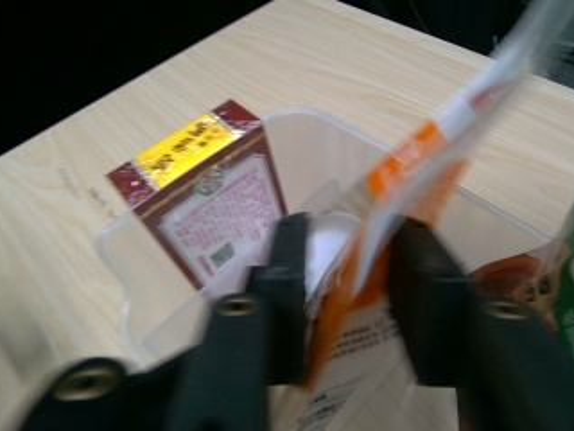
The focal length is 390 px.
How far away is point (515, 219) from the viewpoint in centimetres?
14.8

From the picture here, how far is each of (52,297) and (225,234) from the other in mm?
173

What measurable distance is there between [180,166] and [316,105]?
22.7cm

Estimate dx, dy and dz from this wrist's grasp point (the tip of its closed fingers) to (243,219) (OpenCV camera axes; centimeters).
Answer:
(-3.5, -0.7, 6.8)

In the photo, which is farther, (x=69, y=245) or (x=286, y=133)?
(x=69, y=245)

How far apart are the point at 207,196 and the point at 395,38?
322 mm

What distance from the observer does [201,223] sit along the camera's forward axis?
0.163 m

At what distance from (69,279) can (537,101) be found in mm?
387

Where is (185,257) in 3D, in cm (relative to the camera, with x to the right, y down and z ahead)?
(-4.3, 1.8, 16.9)

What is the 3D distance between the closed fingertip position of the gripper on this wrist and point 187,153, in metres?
0.073

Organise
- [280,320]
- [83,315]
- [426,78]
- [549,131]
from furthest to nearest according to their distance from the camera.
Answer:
[426,78]
[549,131]
[83,315]
[280,320]

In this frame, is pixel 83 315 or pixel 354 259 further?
pixel 83 315

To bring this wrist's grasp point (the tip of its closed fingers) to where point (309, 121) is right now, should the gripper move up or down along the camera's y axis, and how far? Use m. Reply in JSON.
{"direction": "up", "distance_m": 0.059}

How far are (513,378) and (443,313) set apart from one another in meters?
0.020

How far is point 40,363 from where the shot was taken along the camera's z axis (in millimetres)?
249

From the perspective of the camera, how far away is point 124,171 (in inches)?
5.86

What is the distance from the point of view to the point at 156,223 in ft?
0.486

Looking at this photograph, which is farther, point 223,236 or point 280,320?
point 223,236

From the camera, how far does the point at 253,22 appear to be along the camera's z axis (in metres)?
0.453

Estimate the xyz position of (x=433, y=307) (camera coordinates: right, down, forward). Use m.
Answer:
(0.028, 0.017, 0.072)

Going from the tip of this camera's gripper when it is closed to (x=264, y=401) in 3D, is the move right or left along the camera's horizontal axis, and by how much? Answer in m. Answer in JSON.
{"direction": "left", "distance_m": 0.018}

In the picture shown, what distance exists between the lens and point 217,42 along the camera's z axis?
0.440 meters

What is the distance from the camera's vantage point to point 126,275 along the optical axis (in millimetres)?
192

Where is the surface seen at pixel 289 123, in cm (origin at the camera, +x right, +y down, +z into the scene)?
(0.2, -5.0, 21.0)

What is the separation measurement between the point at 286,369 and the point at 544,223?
23.7 cm

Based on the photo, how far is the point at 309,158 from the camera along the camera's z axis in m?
0.222

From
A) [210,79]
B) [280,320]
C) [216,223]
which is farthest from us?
[210,79]
